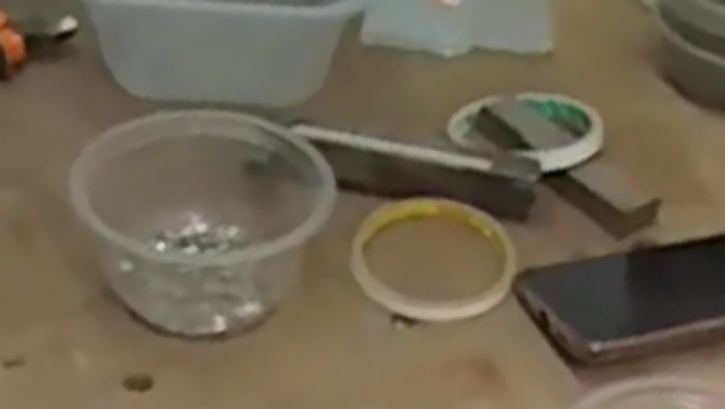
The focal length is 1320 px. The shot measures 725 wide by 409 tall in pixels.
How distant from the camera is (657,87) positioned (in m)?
0.790

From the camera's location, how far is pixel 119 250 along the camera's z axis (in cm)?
59.3

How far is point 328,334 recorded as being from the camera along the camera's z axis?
1.975 ft

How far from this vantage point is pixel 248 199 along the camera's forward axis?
2.152 feet

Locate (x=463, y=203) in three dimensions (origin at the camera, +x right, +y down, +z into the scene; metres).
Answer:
(0.052, -0.001, 0.671)

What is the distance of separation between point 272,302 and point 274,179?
0.250ft

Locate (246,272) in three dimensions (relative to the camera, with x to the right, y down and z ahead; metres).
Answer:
(-0.052, 0.031, 0.602)

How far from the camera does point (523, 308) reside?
62.7cm

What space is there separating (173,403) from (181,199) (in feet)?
0.381

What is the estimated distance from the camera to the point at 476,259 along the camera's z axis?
2.125 ft

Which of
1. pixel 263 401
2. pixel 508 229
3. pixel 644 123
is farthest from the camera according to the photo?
pixel 644 123

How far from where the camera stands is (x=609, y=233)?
26.44 inches

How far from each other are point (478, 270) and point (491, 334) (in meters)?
0.041

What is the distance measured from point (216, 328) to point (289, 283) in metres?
0.041

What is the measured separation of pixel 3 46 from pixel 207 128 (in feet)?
0.605

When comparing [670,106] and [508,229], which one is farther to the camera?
[670,106]

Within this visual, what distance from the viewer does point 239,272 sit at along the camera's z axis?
0.602 metres

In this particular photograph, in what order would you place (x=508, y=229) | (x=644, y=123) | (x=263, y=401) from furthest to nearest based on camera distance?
(x=644, y=123)
(x=508, y=229)
(x=263, y=401)

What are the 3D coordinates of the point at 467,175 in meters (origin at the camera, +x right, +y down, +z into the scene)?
(0.054, -0.015, 0.671)

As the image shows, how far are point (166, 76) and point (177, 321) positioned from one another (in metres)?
0.199

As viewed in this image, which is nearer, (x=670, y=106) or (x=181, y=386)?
(x=181, y=386)

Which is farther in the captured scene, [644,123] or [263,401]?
[644,123]

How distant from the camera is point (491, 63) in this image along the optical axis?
0.803 metres
